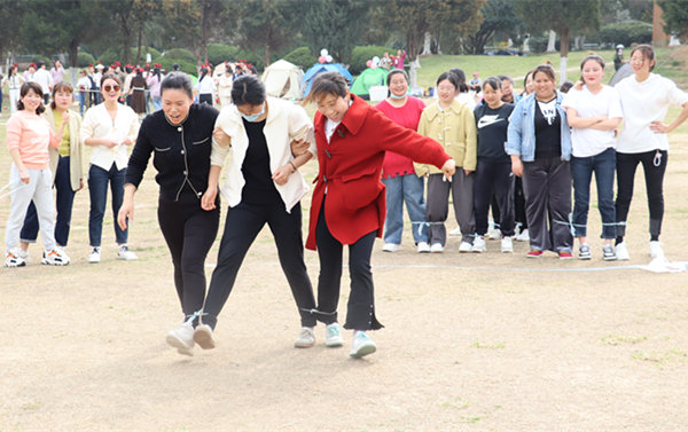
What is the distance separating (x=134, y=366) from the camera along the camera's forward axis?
539 cm

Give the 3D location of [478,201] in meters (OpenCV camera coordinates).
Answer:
(1.52, -0.17, 9.38)

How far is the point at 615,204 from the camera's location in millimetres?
8664

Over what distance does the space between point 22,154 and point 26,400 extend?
431 centimetres

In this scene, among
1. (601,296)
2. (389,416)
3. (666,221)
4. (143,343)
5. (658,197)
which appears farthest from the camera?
(666,221)

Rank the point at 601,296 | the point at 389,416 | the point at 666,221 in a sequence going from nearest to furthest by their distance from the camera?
1. the point at 389,416
2. the point at 601,296
3. the point at 666,221

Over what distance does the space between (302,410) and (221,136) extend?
1.91 meters

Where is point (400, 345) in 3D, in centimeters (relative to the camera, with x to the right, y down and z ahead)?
(39, 89, 573)

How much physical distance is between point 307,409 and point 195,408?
2.05 ft

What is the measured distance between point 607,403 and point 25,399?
3254 mm

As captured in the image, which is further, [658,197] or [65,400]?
[658,197]

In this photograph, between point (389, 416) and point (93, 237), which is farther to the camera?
point (93, 237)

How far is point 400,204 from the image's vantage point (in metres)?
9.48

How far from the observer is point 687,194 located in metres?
12.8

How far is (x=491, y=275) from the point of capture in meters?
8.01

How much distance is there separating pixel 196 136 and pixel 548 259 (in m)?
4.63

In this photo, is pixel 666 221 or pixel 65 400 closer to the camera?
pixel 65 400

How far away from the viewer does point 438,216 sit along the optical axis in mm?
9367

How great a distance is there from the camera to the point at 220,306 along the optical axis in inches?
212

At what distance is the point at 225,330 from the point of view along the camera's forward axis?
6242mm

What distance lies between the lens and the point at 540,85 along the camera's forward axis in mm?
8445

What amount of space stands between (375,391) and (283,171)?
153 centimetres

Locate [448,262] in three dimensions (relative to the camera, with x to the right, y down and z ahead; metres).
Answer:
(1.10, 0.49, 8.74)
